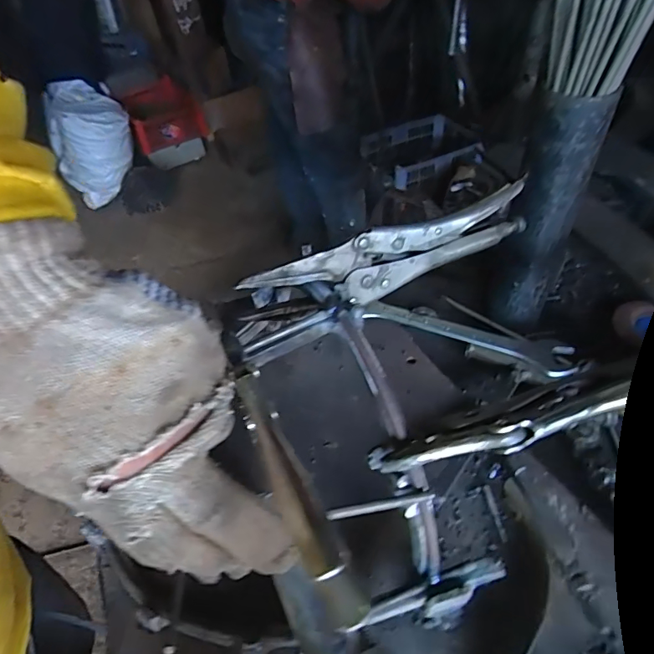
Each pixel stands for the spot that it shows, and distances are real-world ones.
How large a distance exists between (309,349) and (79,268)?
0.260 meters

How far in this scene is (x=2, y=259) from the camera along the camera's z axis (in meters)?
0.167

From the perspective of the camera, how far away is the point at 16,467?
6.98 inches

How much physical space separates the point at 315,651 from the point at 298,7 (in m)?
1.205

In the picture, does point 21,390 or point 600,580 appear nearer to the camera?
point 21,390

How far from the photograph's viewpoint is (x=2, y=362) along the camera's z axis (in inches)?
6.55

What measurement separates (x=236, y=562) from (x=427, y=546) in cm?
10.0

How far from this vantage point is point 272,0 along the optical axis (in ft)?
3.519

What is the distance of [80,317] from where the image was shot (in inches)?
6.92

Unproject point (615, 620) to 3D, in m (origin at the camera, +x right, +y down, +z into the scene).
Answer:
(0.160, 0.163, 0.265)

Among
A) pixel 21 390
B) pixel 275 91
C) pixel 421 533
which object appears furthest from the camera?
pixel 275 91

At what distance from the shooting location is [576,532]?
303 millimetres

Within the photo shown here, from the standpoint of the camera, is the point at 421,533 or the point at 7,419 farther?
the point at 421,533

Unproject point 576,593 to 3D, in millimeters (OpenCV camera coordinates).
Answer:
(144, 154, 276)

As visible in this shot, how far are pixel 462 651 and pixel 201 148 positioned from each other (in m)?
2.422

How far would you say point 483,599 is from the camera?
27.9 centimetres

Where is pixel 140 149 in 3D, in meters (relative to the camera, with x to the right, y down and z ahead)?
(-0.901, -0.856, 2.303)

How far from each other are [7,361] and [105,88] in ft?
8.380

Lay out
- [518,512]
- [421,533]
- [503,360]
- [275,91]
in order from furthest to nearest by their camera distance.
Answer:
[275,91] > [503,360] > [518,512] > [421,533]

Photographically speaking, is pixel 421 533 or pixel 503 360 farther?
pixel 503 360

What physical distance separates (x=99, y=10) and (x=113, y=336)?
275.6 cm

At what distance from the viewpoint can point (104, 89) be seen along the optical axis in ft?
7.411

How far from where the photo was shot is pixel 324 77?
4.106 feet
